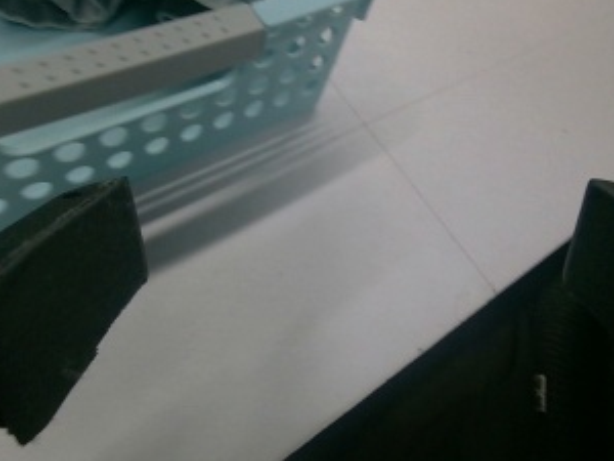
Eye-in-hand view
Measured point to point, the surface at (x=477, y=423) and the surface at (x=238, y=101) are 20.4 cm apart.
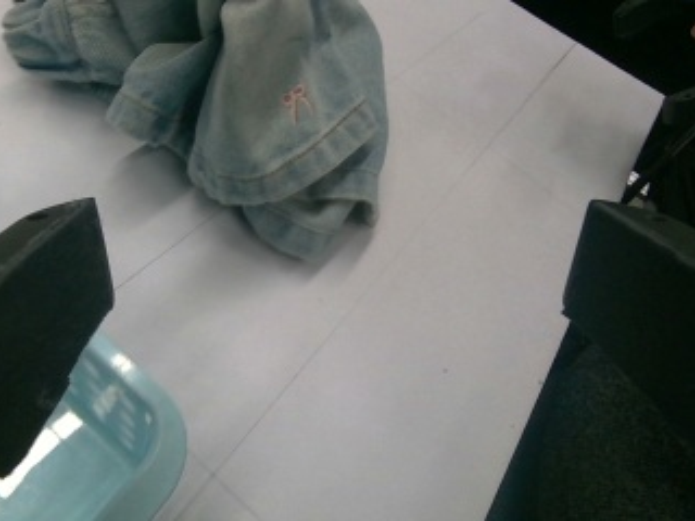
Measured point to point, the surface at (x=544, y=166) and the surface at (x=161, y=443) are 36.0 cm apart.
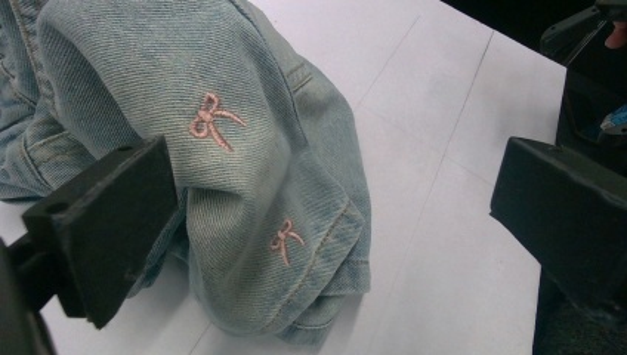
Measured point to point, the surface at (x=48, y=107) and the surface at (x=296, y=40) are 23.3 cm apart.
